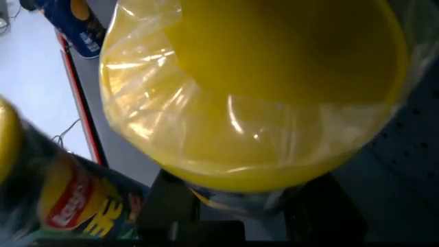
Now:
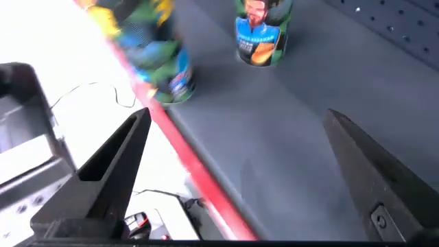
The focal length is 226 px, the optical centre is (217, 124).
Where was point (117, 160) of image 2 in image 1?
on the gripper
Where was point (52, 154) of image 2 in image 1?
out of view
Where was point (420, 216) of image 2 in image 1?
on the gripper
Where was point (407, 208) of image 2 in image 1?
on the gripper
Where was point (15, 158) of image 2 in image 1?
out of view
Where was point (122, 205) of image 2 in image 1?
on the gripper
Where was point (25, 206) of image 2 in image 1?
out of view
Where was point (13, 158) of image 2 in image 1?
out of view
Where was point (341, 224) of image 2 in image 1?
out of view
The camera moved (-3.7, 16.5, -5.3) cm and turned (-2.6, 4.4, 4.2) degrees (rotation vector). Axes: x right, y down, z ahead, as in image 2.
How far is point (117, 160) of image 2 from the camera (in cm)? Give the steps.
In image 1: it moves with the camera, so can't triangulate
Estimated depth ≈ 8.6 cm
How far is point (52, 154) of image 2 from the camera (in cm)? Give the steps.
In image 1: out of view, so can't triangulate
Estimated depth ≈ 37.4 cm
